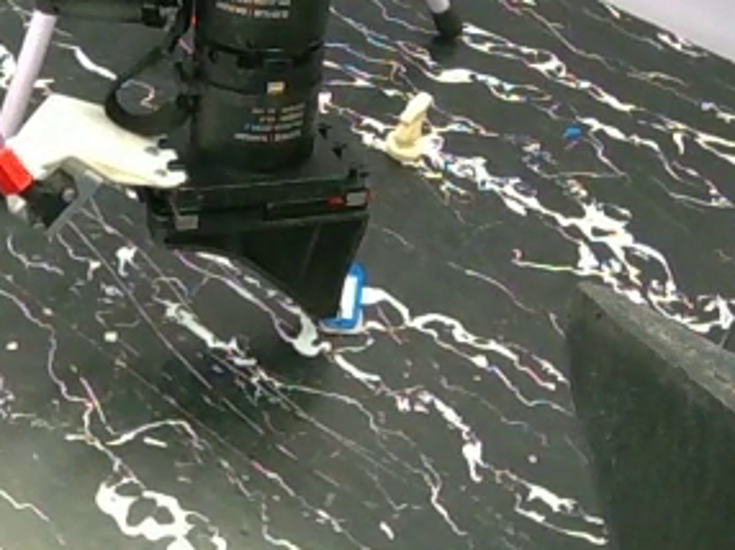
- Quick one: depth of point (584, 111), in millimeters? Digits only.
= 709
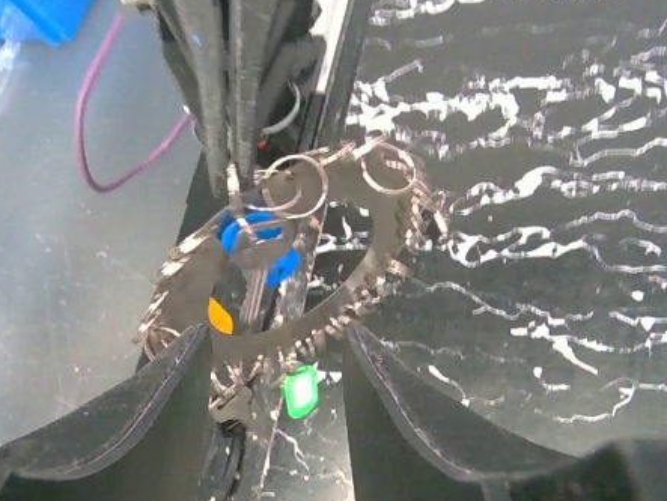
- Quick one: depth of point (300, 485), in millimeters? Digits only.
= 462
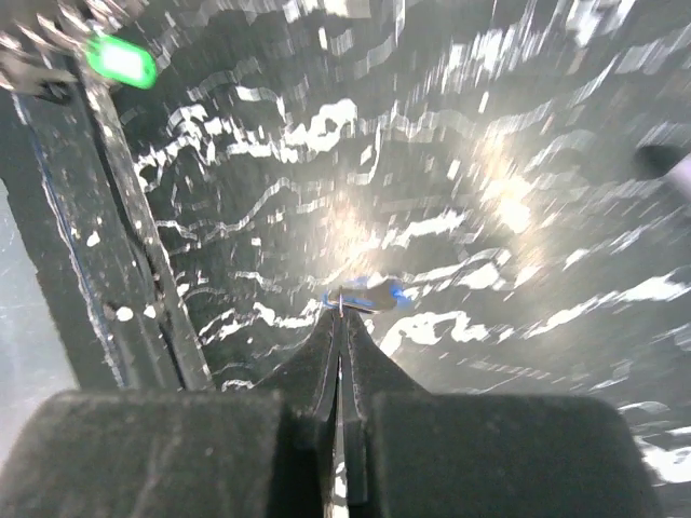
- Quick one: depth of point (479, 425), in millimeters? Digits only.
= 31
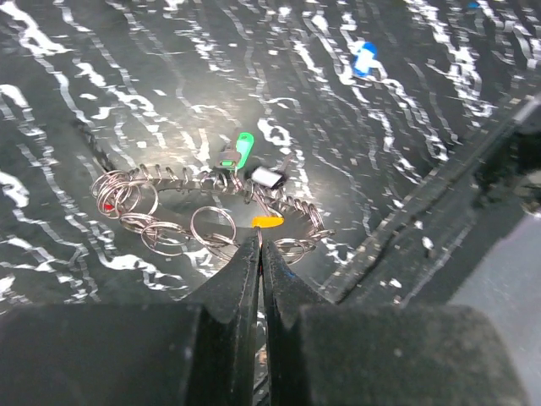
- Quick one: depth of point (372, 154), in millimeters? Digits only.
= 433
